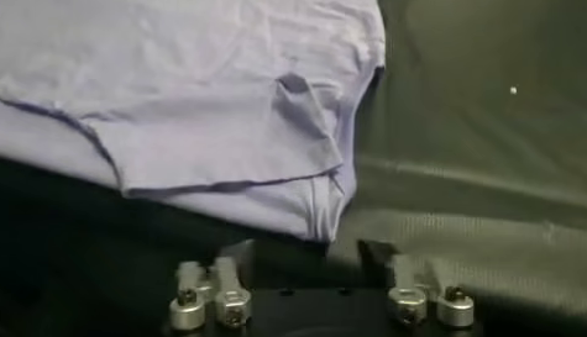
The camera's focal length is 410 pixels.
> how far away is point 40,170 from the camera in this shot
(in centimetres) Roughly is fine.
31 cm
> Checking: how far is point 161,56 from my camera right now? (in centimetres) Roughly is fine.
38 cm
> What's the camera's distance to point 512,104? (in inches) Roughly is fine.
14 in
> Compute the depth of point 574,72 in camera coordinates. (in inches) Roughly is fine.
14 in
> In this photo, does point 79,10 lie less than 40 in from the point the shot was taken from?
yes
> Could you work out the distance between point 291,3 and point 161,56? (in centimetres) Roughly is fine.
15 cm
